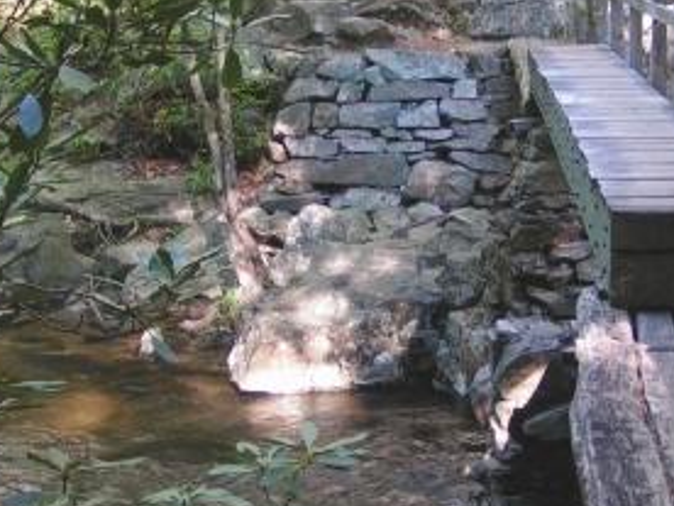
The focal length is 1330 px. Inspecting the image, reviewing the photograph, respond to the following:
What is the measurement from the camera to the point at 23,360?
8.98 metres

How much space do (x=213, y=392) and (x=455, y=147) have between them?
12.9 ft

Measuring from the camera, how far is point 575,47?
9739 millimetres

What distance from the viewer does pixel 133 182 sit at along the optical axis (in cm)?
1182

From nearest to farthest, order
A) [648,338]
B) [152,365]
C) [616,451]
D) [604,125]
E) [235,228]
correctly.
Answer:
1. [616,451]
2. [648,338]
3. [604,125]
4. [152,365]
5. [235,228]

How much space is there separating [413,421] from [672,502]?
5.33 m

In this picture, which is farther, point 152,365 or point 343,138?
point 343,138

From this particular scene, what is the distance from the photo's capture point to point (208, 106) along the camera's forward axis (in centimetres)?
1084

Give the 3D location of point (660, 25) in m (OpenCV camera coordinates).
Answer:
(1.78, -1.25, 7.31)

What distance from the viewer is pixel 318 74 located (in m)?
12.3

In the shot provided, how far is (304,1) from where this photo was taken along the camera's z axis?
44.1ft

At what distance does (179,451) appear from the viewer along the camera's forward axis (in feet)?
24.4

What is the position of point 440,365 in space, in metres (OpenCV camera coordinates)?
(0.68, 0.74, 8.71)

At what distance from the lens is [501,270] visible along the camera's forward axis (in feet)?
27.1

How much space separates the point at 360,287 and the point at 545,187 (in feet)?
4.84

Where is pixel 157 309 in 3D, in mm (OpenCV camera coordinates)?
(-1280, 402, 9461)

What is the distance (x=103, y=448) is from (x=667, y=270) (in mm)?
4214

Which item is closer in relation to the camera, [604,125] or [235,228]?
[604,125]

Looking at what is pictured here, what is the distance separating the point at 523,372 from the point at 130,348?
18.6 feet

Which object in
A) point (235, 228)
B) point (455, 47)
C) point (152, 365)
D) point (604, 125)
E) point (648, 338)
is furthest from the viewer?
point (455, 47)

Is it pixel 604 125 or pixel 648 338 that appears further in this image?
pixel 604 125

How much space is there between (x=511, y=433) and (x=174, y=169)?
28.3ft

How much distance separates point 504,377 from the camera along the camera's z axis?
4.25 meters
